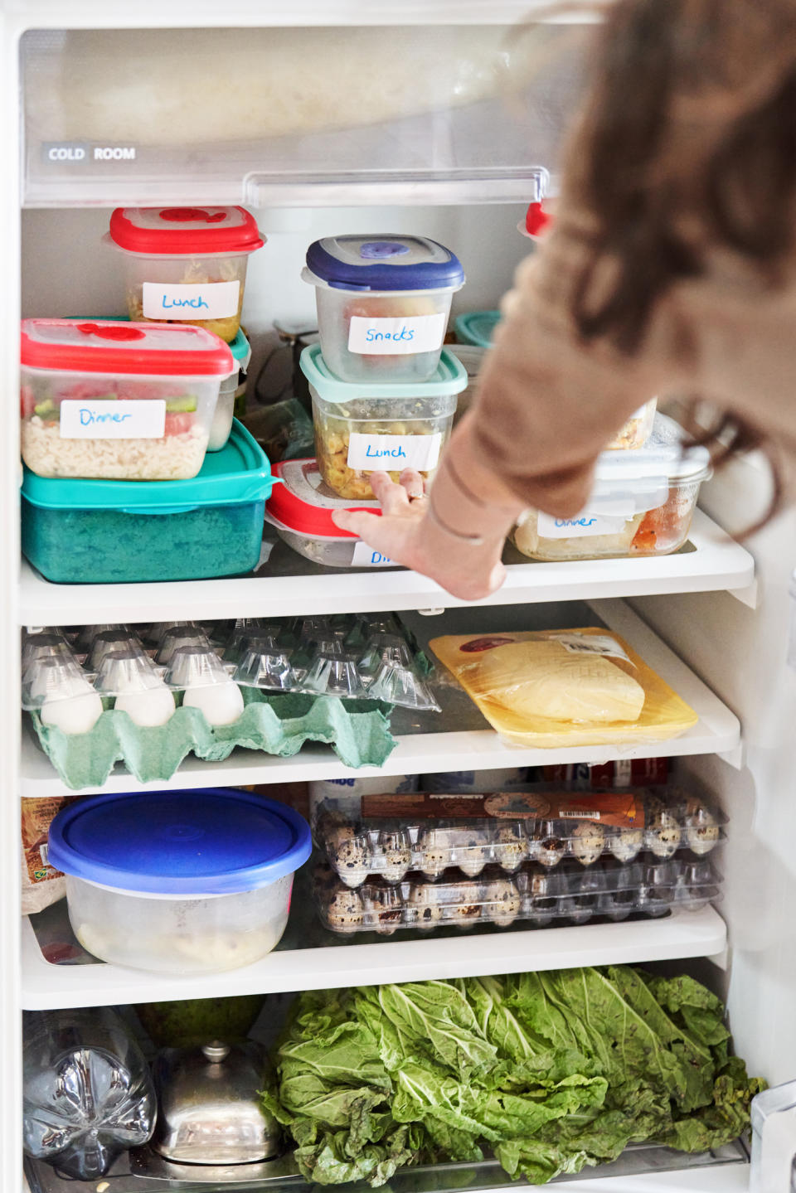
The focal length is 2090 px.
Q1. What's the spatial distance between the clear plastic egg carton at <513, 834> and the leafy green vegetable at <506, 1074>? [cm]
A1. Straight line: 17.5 cm.

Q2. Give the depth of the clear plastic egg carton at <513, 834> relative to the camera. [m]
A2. The depth is 1.558 m.

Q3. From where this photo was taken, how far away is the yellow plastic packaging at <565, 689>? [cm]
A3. Approximately 151.3 cm.

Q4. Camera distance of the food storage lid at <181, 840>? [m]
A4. Its depth is about 1.524 m.

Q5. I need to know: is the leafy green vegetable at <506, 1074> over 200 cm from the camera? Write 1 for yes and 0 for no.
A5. 0

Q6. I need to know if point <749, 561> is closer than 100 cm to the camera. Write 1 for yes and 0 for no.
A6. 0

